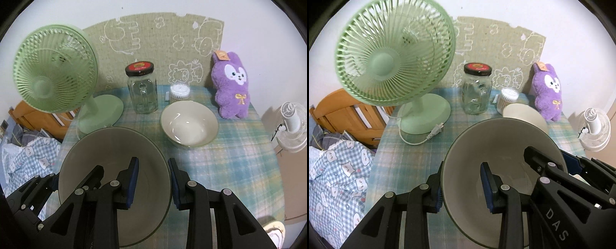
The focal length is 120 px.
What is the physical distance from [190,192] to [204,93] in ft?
1.29

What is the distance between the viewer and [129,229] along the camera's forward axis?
0.300 ft

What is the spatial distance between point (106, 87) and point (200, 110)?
35.7 cm

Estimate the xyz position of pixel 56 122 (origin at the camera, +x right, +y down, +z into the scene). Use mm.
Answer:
(-614, -57, 564)

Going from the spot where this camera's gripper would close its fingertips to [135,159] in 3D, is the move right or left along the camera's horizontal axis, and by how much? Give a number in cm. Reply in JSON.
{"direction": "left", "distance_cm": 1.8}

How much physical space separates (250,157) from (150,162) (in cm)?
28.8

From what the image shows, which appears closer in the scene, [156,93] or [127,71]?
[127,71]

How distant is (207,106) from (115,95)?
321 millimetres

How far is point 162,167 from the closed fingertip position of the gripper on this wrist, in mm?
29

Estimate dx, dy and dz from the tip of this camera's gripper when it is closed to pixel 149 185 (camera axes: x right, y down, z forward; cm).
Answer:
(-0.5, 2.8, 0.2)

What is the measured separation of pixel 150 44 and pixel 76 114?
36.2 cm

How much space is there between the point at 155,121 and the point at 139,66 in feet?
0.51

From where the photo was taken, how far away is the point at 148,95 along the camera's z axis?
0.28 metres

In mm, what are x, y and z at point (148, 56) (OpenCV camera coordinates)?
(-12, -239, 324)

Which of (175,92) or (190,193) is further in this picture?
(175,92)

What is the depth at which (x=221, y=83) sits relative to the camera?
28.4cm

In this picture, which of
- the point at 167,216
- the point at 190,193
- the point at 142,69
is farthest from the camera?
the point at 142,69

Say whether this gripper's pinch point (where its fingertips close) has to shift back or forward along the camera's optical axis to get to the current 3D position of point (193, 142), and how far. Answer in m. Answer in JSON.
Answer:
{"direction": "forward", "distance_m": 0.127}

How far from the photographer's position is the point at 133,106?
341 millimetres

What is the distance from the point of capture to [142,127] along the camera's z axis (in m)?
0.32

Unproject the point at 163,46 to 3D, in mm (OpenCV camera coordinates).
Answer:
(33, -259, 295)

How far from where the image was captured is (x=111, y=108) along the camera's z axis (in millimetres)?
349

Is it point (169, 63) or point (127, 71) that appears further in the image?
point (169, 63)

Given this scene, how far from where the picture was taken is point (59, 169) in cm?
25.2

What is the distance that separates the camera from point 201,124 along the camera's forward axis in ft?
0.86

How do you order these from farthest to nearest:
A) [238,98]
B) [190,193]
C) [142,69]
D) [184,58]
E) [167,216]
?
1. [184,58]
2. [238,98]
3. [142,69]
4. [167,216]
5. [190,193]

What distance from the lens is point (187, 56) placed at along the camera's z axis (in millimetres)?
315
